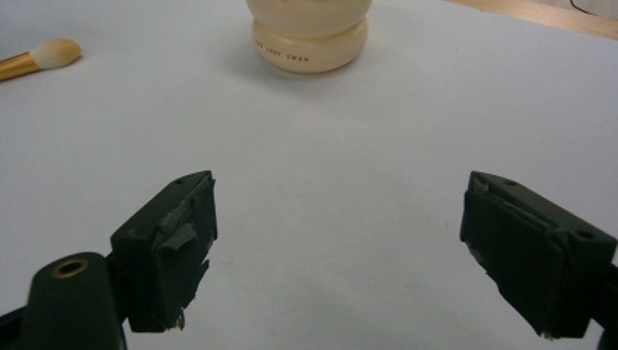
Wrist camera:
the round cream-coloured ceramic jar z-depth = 23.5 centimetres
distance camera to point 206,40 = 30.8 centimetres
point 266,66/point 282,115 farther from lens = point 266,66
